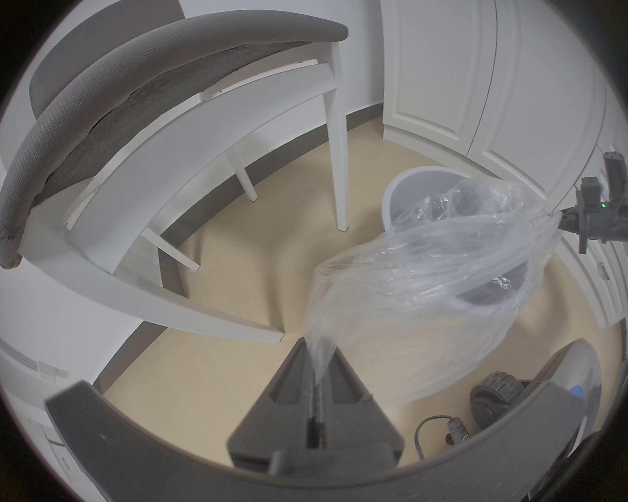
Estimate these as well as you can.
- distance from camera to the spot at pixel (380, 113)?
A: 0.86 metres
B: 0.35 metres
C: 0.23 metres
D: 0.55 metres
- A
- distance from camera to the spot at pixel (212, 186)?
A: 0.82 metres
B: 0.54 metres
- B
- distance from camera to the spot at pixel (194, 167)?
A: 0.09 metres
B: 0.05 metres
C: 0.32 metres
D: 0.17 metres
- A
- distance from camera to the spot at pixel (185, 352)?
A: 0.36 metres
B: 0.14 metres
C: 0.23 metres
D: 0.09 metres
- A
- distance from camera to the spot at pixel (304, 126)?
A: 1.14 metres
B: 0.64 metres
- B
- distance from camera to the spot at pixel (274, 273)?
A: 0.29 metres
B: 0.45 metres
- B
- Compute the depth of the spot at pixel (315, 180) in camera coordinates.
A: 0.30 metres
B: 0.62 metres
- B
